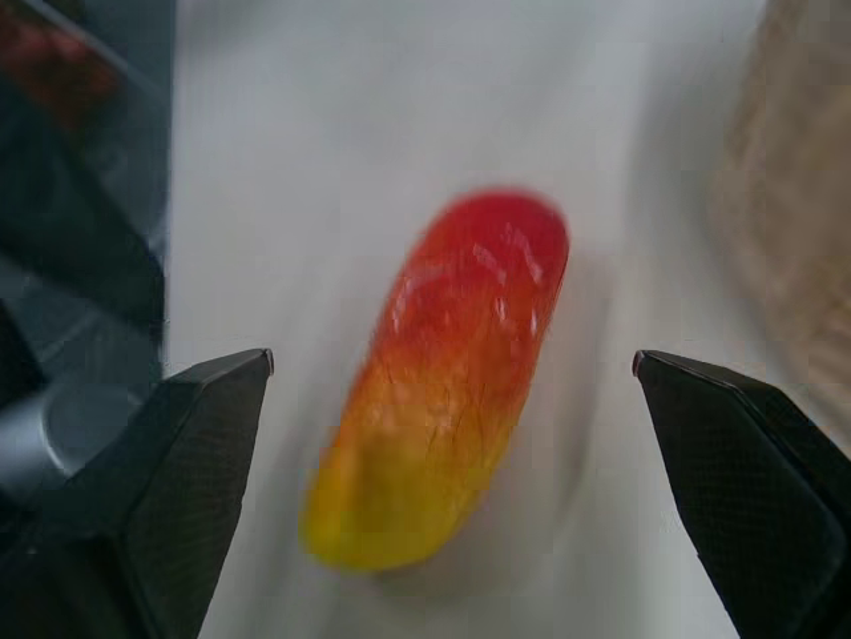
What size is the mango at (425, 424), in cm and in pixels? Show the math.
Physical size ≈ 11.5 cm
Edge pixels: (365, 570), (521, 193)
Size in the image = √((521 - 365)² + (570 - 193)²) = 408 px
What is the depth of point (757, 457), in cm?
6.7
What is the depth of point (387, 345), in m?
0.142
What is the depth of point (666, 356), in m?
0.097
